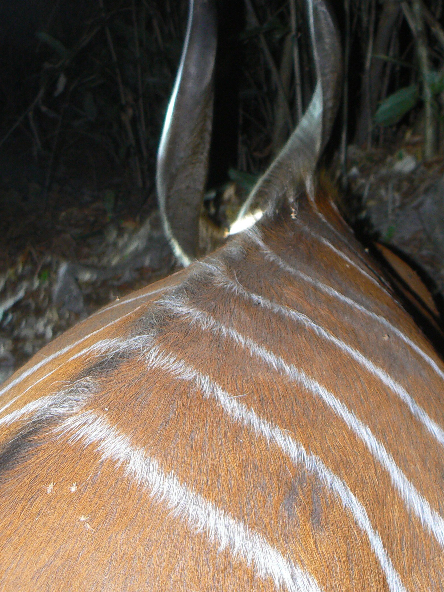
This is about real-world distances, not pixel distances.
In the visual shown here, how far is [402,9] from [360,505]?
1.85m

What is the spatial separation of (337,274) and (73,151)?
2507 millimetres

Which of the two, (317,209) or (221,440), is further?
(317,209)

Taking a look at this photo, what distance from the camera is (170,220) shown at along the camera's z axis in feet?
3.14

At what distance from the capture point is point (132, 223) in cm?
241

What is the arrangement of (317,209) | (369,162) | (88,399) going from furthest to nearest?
(369,162) > (317,209) > (88,399)

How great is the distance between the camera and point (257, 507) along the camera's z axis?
500mm

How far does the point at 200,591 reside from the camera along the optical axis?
0.45 meters

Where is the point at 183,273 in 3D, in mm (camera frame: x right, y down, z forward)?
(-53, -32, 786)

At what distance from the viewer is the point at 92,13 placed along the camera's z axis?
260 cm

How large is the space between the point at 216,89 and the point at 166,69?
9.0 inches

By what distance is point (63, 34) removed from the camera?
8.94 feet

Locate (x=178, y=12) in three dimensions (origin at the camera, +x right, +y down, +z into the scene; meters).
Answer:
(-0.19, -1.22, 2.32)

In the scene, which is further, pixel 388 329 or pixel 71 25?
pixel 71 25

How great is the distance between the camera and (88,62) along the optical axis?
2620 mm

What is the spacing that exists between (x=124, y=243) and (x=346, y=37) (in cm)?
111

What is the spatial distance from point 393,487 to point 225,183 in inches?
72.0

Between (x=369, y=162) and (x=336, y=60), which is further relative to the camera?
(x=369, y=162)

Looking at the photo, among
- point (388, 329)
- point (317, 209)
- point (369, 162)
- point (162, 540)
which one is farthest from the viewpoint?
point (369, 162)

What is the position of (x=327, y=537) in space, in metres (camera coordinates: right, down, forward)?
(0.09, 0.21, 0.50)

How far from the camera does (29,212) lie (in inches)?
98.4

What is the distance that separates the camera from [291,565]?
1.58 ft

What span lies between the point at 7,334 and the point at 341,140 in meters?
1.26
